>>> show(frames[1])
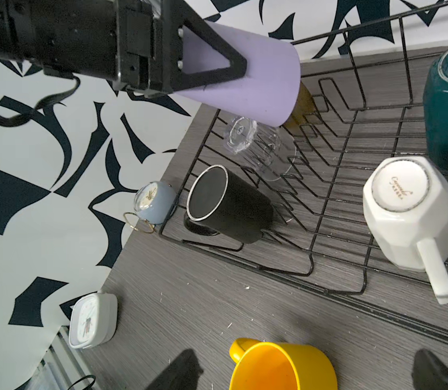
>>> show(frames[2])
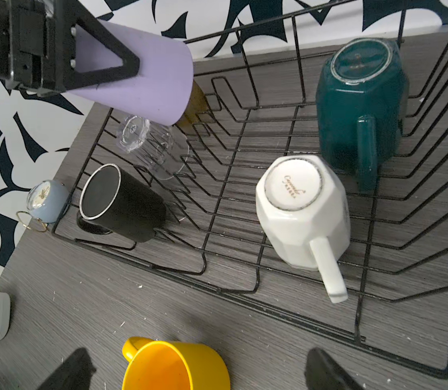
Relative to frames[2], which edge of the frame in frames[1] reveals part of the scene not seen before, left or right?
left

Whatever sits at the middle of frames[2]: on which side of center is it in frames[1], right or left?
right

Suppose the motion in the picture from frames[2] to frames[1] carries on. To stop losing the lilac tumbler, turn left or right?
right

